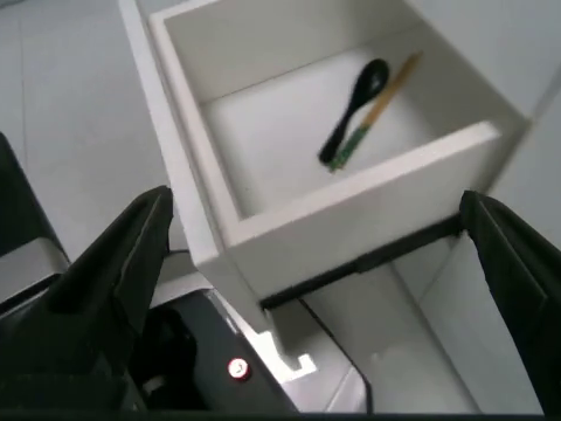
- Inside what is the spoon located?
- In the open drawer
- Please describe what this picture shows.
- The picture shows an open white drawer holding a black spoon and a thin stick-like item with a green end, viewed between the dark jaws of a gripper.
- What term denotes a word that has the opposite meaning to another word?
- An antonym
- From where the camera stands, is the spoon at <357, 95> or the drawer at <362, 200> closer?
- The drawer.
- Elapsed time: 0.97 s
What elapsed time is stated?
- 0.97 s
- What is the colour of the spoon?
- Black
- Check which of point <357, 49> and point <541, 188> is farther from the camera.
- Point <357, 49>.
